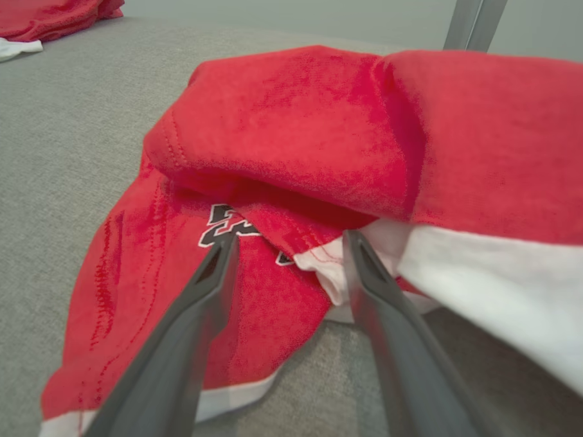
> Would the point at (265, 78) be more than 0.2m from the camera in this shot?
no
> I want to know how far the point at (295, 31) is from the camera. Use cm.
It's about 57.7cm away.
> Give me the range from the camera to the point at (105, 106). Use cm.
Roughly 21.3cm.
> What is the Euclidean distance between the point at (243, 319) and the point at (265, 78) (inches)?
Just about 3.7in.
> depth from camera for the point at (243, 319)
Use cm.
The point at (243, 319) sits about 10.6cm away.
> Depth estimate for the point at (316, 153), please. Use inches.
4.3in or so.
